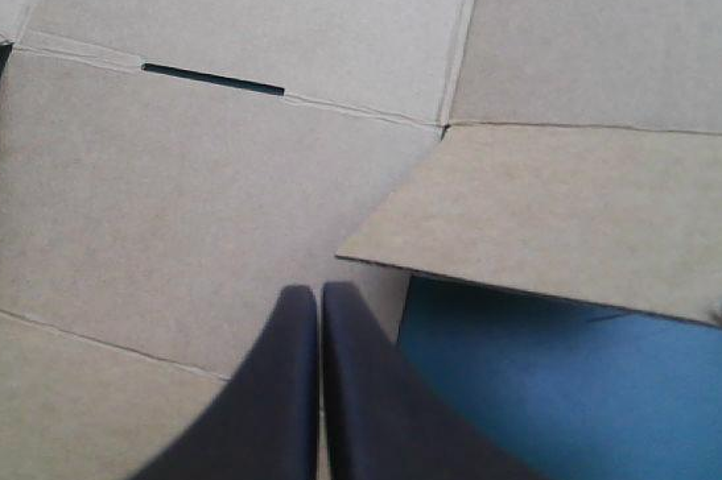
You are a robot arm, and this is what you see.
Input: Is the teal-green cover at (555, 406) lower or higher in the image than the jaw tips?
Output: Lower.
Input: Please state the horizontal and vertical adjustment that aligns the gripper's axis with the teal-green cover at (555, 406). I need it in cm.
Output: right by 7; down by 6
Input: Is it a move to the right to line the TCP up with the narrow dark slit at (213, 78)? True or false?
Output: False.
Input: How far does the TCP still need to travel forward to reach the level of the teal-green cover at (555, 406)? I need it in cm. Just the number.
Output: 5
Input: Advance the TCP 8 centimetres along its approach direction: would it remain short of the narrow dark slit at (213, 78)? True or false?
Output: True.
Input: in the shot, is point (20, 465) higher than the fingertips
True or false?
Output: False.
